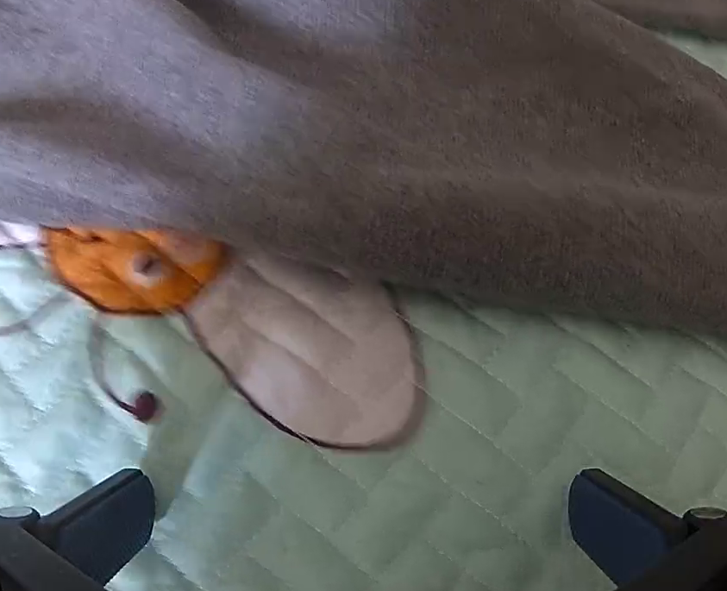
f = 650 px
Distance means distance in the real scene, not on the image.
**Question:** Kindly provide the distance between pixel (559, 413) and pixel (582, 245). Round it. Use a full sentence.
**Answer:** The vector from pixel (559, 413) to pixel (582, 245) has a length of 2 in.

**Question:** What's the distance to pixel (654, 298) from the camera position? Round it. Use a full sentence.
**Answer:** Along the camera's viewing axis, pixel (654, 298) is 8 in out.

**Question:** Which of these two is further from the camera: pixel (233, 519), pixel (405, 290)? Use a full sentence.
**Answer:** Between pixel (233, 519) and pixel (405, 290), the more distant from the lens is pixel (405, 290).

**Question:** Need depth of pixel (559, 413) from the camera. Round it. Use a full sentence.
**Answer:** Pixel (559, 413) appears at a camera distance of 7 in.

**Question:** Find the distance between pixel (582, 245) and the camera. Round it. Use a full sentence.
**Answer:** Relative to the camera, pixel (582, 245) sits at a depth of 8 in.

